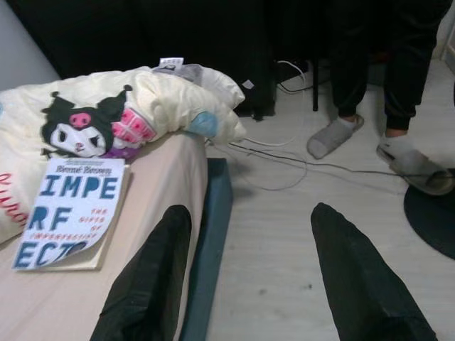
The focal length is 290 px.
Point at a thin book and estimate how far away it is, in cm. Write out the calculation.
Pixel: (67, 214)
Edge pixels: (55, 263), (93, 158)
Span in the image = √((93 - 55)² + (263 - 158)²) = 112 px
Real span ≈ 19.5 cm
Distance = focal length · real span / span in the image = 290 · 19.5 / 112 = 50.5 cm
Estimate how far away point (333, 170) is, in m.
1.088
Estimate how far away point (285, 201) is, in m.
1.031
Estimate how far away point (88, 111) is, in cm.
58.3
